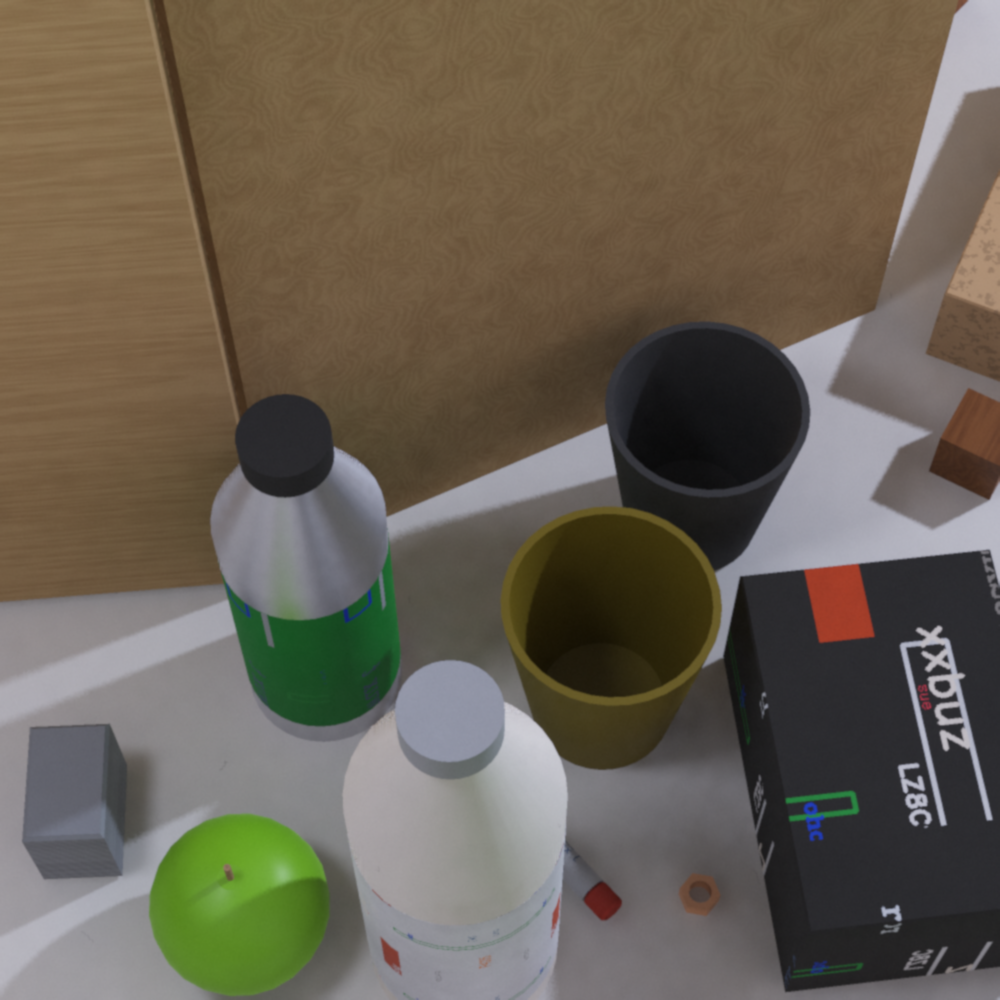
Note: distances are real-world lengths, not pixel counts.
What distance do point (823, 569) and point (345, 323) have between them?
19.1 centimetres

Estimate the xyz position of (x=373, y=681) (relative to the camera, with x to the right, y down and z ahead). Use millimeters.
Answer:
(-46, 66, 778)

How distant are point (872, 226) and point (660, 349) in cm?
10.7

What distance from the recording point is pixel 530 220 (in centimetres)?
72.3

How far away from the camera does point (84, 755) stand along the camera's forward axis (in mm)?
758

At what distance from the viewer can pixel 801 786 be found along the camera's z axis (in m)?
0.722

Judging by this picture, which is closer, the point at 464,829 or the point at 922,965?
the point at 464,829

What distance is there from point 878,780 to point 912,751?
1.6 centimetres

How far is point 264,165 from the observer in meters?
0.634

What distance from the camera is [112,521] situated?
30.82 inches

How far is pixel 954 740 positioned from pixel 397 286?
244 mm

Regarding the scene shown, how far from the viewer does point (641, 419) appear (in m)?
0.824

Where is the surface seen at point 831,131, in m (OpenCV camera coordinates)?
(0.119, -0.132, 0.765)

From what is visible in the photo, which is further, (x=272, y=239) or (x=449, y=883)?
(x=272, y=239)

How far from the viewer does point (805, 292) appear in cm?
85.7

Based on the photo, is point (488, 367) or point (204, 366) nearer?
point (204, 366)

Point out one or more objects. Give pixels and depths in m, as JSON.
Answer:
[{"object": "bottle", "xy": [457, 841], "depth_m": 0.609}]

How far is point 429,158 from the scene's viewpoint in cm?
66.9
